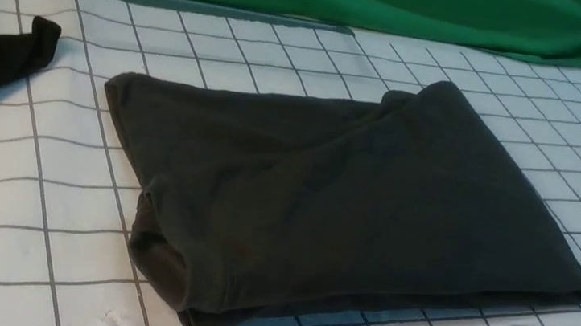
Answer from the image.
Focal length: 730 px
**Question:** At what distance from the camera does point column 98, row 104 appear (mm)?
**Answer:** Depth: 541 mm.

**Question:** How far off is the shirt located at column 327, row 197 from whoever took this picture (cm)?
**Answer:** Approximately 48.1 cm.

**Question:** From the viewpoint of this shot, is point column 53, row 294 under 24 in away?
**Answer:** yes

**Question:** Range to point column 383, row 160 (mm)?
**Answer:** Approximately 535 mm.

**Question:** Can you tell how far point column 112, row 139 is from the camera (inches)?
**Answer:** Estimated at 20.4 in.

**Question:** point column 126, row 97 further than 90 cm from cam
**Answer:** no

